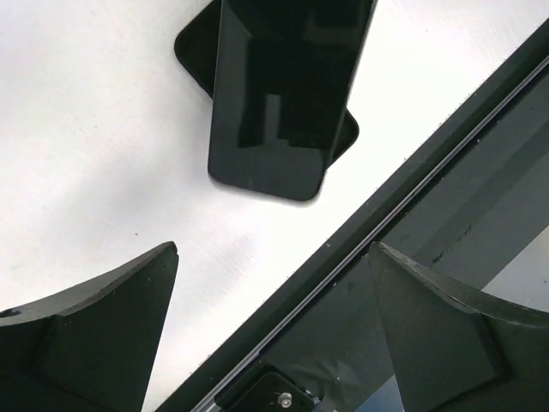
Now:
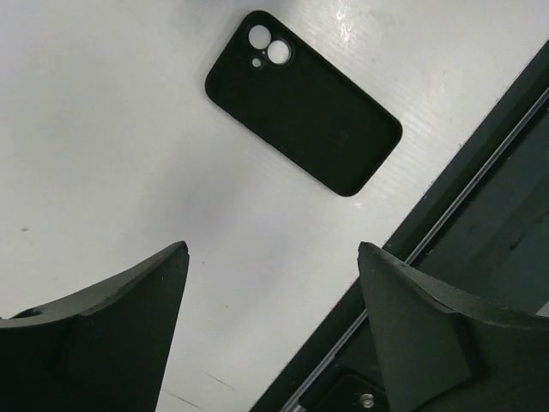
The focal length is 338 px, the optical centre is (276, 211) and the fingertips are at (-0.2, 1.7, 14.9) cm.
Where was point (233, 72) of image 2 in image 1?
[206, 37]
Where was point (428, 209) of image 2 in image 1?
[368, 215]
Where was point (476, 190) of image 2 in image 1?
[412, 203]
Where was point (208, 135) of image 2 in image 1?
[168, 96]
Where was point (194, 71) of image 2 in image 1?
[165, 27]
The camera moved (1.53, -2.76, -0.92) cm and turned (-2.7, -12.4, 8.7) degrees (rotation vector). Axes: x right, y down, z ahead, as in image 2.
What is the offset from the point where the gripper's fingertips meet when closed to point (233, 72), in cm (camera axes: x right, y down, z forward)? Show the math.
In image 1: (206, 37)
Lens distortion: small
Corrected for the turn = (206, 37) rotated by (2.7, 12.4, -8.7) degrees = (253, 29)
Shift in y = 29 - 72 = -43 px
Pixels from centre = 29 - 211 = -182 px
Depth = (focal length · move down - pixels from centre · move ahead) / shift = (338 · (-2.76) - (-182) · (-0.92)) / (-43) = (-932.88 - 167.44) / (-43) = -1100.32 / (-43) = 25.6 cm
Right of the camera = (x - centre x) · depth / focal length = (233 - 276) · 25.6 / 338 = -3.3 cm
Down from the camera = (y - centre y) · depth / focal length = (72 - 211) · 25.6 / 338 = -10.5 cm
From the fingertips = (right, down, depth) - fingertips = (-3.3, -10.5, 25.6) - (-0.2, 1.7, 14.9) = (-3.1, -12.2, 10.7) cm
Is that point where the fingertips would close? no
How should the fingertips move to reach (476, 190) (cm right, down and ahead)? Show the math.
In image 1: (412, 203)
Lens distortion: small
Corrected for the turn = (412, 203) rotated by (2.7, 12.4, -8.7) degrees = (503, 156)
Shift in y = 156 - 190 = -34 px
Pixels from centre = 156 - 211 = -55 px
Depth = (focal length · move down - pixels from centre · move ahead) / shift = (338 · (-2.76) - (-55) · (-0.92)) / (-34) = (-932.88 - 50.6) / (-34) = -983.48 / (-34) = 28.9 cm
Right of the camera ≈ 17.3 cm
Down from the camera ≈ -1.8 cm
From the fingertips = (right, down, depth) - fingertips = (17.3, -1.8, 28.9) - (-0.2, 1.7, 14.9) = (17.5, -3.5, 14.0) cm
Is that point where the fingertips would close? no
